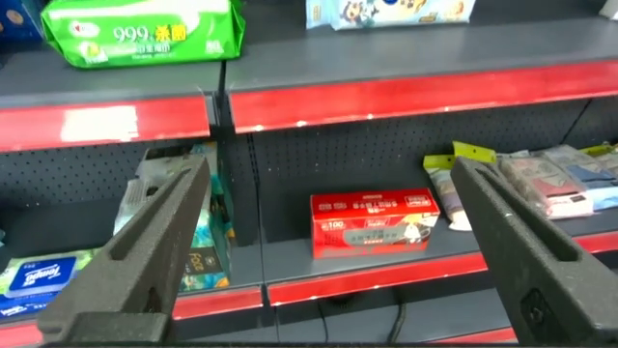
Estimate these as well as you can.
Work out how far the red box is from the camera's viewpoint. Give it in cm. ~59.0 cm.
